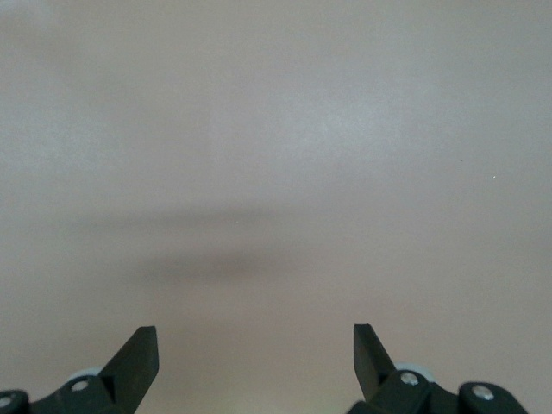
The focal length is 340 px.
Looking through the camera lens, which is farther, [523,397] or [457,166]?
[523,397]

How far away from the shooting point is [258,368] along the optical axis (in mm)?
640

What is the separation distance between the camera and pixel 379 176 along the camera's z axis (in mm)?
588

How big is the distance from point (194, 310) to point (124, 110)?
0.386m

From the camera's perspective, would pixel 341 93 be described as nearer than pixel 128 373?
No

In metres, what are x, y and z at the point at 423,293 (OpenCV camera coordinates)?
(0.268, 0.157, 0.611)

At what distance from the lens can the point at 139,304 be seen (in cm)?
63.1

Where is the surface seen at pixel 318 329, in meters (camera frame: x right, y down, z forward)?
(0.076, 0.229, 0.626)

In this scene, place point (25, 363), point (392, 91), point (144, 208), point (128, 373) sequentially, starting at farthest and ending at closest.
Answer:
1. point (25, 363)
2. point (144, 208)
3. point (392, 91)
4. point (128, 373)

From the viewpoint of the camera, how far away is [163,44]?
0.572m

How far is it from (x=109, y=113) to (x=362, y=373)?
0.612 metres

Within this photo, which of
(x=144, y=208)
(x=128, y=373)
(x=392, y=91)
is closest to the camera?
(x=128, y=373)

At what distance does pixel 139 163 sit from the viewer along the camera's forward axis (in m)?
0.599

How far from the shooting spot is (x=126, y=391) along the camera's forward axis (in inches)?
4.78

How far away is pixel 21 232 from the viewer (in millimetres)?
619

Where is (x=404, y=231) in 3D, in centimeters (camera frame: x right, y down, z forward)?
(22.6, 4.2, 59.8)

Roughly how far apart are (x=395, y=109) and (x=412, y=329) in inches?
15.85

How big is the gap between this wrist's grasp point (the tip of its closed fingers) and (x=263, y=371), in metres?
0.540

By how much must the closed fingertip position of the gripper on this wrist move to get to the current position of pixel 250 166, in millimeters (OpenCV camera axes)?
(-38, -135, 430)

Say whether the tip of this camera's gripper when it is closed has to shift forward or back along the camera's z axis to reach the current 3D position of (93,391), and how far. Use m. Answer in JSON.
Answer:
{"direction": "back", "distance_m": 0.061}

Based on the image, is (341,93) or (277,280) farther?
(277,280)

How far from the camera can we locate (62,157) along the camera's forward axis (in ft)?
1.971

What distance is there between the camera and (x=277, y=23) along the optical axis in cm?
56.1

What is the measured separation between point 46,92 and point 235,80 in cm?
33.8

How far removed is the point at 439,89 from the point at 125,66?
544 mm

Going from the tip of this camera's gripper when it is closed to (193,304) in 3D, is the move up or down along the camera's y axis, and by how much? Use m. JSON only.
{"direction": "down", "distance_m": 0.122}

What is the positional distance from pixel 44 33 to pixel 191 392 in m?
0.710
